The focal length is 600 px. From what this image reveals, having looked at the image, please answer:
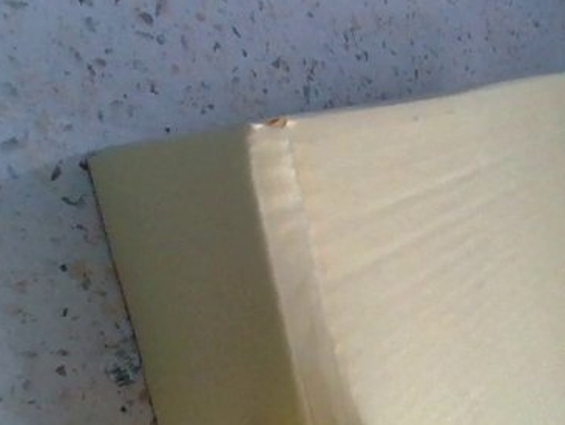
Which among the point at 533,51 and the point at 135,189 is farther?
the point at 533,51

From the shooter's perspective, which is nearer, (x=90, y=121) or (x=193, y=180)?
(x=193, y=180)

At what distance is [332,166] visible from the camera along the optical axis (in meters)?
0.086

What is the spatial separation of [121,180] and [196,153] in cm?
2.0

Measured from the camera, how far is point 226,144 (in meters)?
0.078

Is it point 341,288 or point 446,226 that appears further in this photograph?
point 446,226

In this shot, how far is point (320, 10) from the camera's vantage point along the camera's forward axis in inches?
6.31

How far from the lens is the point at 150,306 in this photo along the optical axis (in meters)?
0.099

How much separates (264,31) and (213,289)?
77 mm

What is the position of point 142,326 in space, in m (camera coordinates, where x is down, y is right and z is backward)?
(0.019, -0.024, -0.102)

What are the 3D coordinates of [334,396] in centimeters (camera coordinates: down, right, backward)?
(2.5, 0.7, -8.1)

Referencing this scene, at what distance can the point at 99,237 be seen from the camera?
10.4 centimetres

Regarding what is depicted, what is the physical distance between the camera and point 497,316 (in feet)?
0.418

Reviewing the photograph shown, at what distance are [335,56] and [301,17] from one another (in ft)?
0.051

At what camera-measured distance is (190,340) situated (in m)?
0.092

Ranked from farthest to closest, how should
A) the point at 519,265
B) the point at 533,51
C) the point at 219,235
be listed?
the point at 533,51
the point at 519,265
the point at 219,235

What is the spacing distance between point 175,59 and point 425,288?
6.5 centimetres

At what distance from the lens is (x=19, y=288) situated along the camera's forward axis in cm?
9.2

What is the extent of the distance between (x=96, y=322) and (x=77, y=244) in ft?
0.044

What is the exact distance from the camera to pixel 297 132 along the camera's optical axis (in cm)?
8.1

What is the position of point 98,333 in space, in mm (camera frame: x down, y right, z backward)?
(20, -31, -101)

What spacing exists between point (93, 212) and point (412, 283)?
0.182 feet

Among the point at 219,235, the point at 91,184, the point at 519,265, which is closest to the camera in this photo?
the point at 219,235
